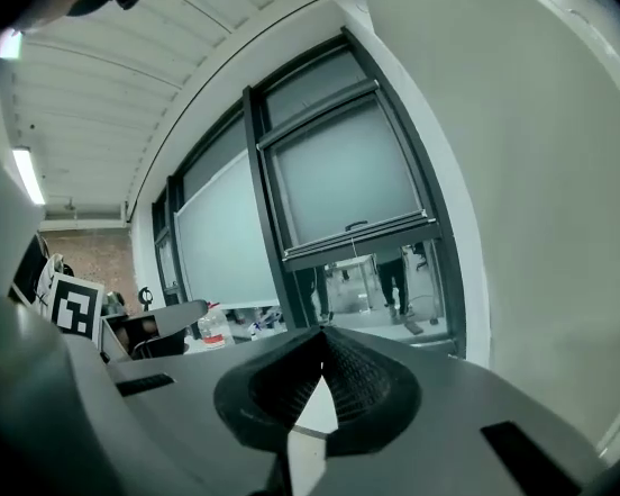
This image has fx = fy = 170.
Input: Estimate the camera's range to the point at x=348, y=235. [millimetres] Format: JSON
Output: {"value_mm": 826}
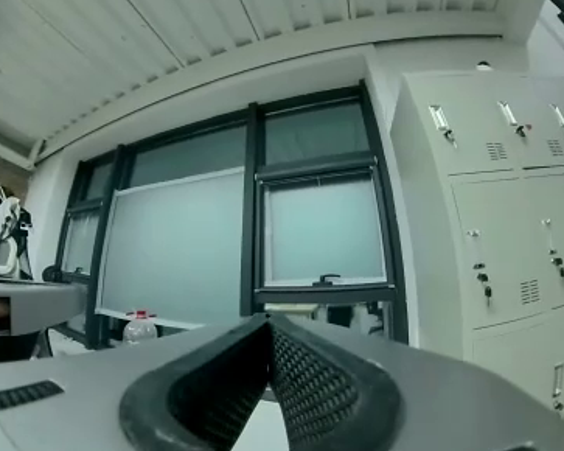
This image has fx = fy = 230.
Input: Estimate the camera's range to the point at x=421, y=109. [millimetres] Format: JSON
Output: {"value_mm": 705}
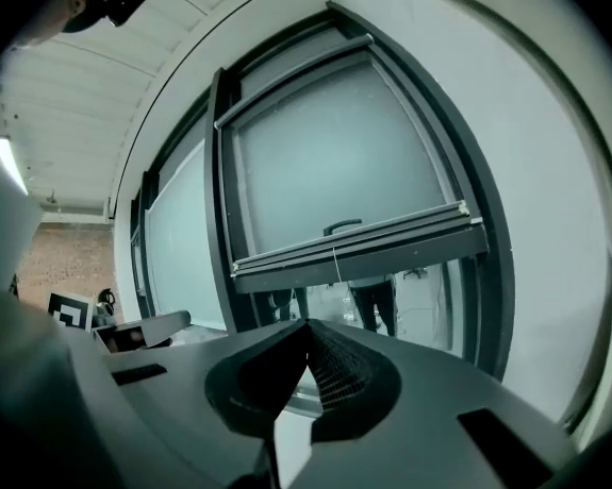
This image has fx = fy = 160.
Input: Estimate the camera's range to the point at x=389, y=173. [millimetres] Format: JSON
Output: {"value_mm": 438}
